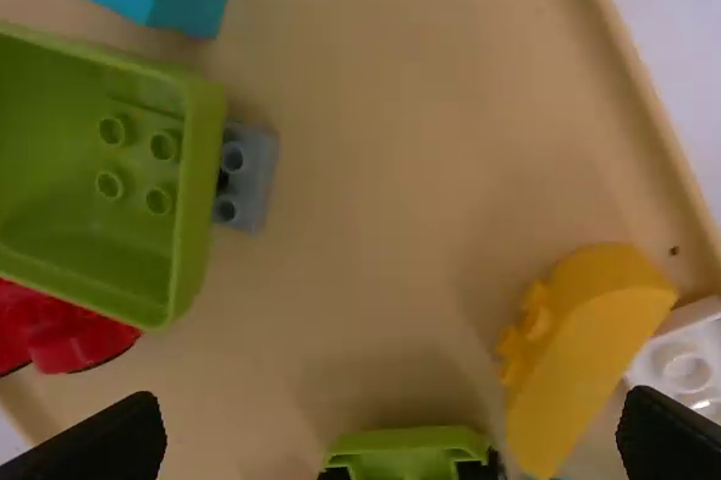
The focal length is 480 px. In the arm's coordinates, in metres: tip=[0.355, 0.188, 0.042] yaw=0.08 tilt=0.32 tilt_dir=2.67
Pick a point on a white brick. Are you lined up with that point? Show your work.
White brick: at (704, 373)
Going straight down, the gripper lands at: (446, 292)
Gap right in the picture ≈ 0.073 m
Gap up in the picture ≈ -0.012 m
Picture right, in the arm's axes = (cos(yaw), sin(yaw)) = (cos(0.08), sin(0.08)) = (0.997, 0.080)
Picture up, in the arm's axes = (-sin(yaw), cos(yaw)) = (-0.080, 0.997)
Move = gap right · picture right + gap up · picture up = 0.073 · (0.997, 0.080) + (-0.012) · (-0.080, 0.997) = (0.074, -0.006) m
Target = tip + move = (0.355, 0.188) + (0.074, -0.006) = (0.429, 0.182) m
Length of the move = √(0.074² + (-0.006)²) = 0.074 m
Lined up (within 0.02 m)? 0.074 ≥ 0.02, so no
